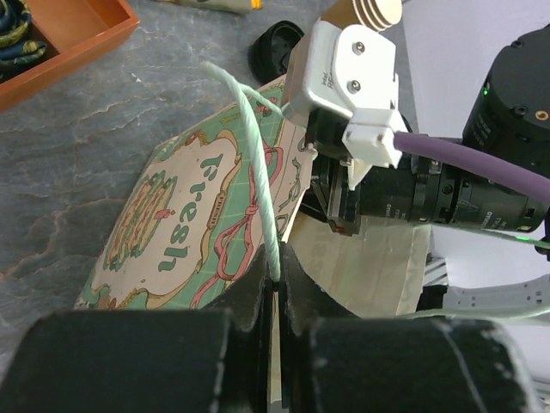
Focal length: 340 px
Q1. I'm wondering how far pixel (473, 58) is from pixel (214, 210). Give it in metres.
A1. 0.877 metres

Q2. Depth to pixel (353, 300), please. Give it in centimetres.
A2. 26.8 centimetres

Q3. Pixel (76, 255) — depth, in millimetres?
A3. 322 millimetres

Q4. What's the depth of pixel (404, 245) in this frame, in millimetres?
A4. 263 millimetres

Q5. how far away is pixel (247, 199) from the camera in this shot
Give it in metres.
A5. 0.181 metres

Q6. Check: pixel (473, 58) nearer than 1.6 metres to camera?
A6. yes

